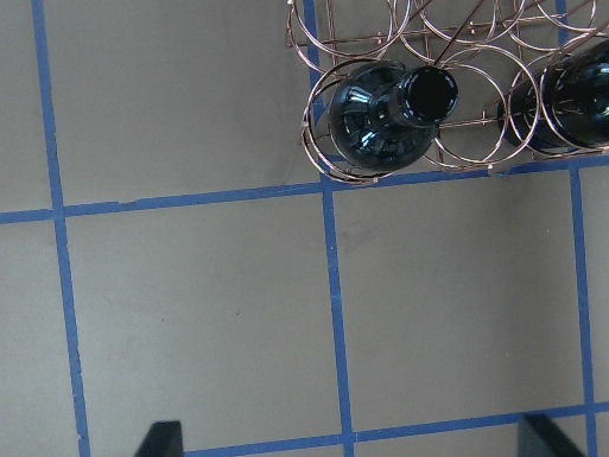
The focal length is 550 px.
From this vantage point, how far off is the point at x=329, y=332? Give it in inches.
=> 20.4
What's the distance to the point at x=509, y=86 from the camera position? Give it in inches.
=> 20.1
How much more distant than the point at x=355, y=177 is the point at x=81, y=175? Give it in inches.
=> 3.8
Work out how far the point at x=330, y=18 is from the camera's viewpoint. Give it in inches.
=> 19.7
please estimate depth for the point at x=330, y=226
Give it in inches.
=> 20.2
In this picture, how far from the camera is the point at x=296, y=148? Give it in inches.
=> 19.9
